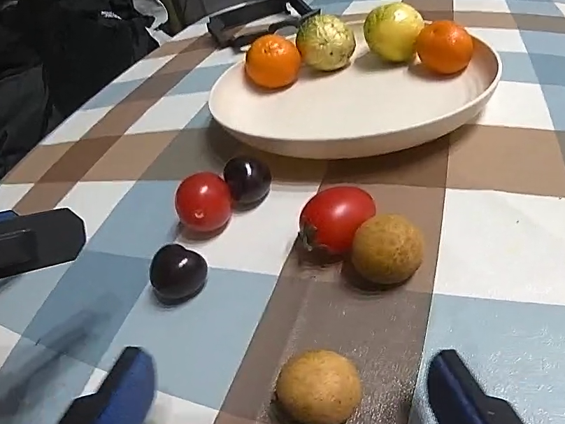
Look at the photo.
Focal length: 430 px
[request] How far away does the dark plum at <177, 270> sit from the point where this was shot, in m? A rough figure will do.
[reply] 0.18
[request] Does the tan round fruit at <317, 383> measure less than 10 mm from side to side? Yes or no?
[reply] no
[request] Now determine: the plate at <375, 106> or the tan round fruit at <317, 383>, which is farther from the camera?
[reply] plate
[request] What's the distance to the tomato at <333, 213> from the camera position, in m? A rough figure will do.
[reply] 0.17
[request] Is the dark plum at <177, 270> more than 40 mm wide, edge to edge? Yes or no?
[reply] no
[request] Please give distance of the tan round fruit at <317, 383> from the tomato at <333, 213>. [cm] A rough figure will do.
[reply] 7
